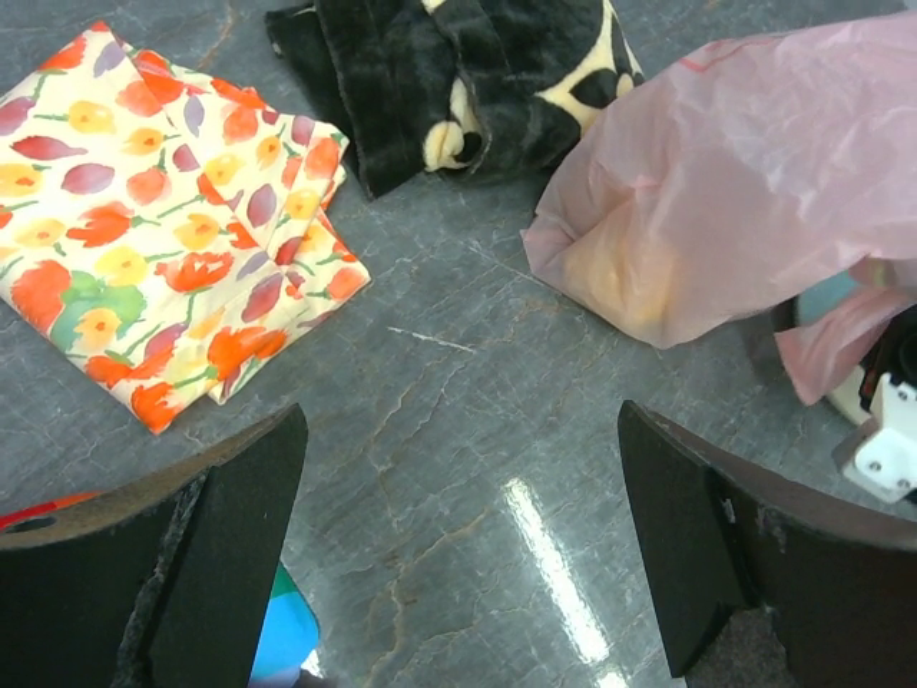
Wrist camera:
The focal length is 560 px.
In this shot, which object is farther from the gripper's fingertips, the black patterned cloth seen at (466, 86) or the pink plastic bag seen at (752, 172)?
The black patterned cloth
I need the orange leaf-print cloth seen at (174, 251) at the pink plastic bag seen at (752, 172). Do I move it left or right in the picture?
Right
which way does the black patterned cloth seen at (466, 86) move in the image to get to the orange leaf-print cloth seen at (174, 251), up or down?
Down
